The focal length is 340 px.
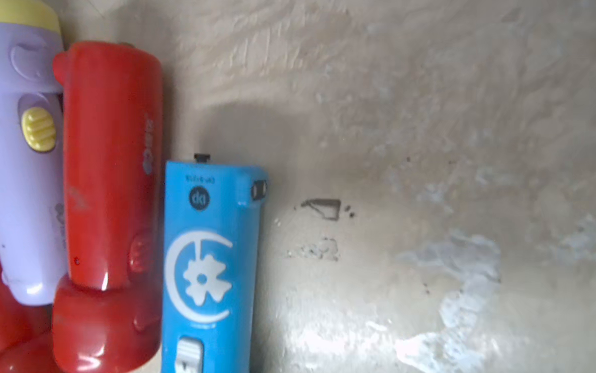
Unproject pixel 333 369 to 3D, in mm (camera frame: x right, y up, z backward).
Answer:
(15, -75, -148)

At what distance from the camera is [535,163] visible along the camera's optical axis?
12.3 centimetres

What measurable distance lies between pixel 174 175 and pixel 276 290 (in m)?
0.065

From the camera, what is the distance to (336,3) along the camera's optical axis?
12.9 centimetres

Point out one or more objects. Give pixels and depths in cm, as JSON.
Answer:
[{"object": "blue flashlight", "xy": [209, 288], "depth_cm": 11.9}]

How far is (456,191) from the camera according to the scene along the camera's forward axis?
12.8cm

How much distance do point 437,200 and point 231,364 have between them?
0.095 m

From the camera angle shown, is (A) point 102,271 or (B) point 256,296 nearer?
(A) point 102,271

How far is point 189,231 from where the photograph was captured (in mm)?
119

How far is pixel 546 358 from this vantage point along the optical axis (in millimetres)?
130

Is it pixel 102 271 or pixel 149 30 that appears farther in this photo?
pixel 149 30

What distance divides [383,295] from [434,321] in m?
0.020

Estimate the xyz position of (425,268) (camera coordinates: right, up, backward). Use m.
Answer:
(0.047, -0.029, -0.134)

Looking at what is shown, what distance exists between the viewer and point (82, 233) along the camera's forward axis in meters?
0.122

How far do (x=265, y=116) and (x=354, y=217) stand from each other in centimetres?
5.2

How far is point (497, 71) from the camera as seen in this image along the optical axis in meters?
0.121

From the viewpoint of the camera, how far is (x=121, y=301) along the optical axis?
0.128 m
